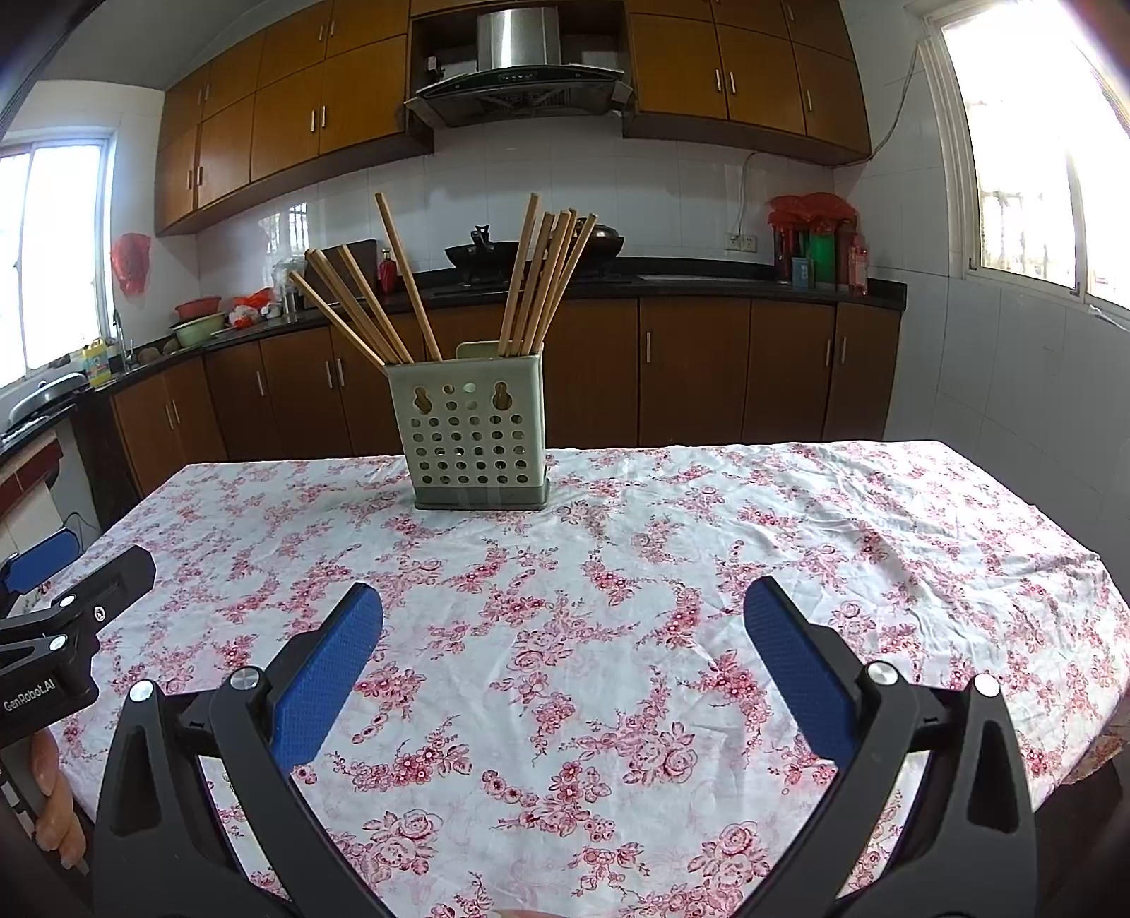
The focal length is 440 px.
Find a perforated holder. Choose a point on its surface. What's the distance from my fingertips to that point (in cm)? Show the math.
Where the fingertips would meet: pixel (568, 579), depth ≈ 12.9 cm
Perforated holder: pixel (472, 412), depth ≈ 35.6 cm
Forward = object depth - fingertip depth = 35.6 - 12.9 = 22.7 cm
Right of the fingertips ≈ -7.7 cm
Down from the fingertips ≈ -7.5 cm
Distance = √(forward² + right² + down²) = √(22.7² + (-7.7)² + (-7.5)²) = 25.1 cm
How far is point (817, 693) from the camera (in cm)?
6.5
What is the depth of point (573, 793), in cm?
16.0
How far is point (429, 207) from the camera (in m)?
1.725
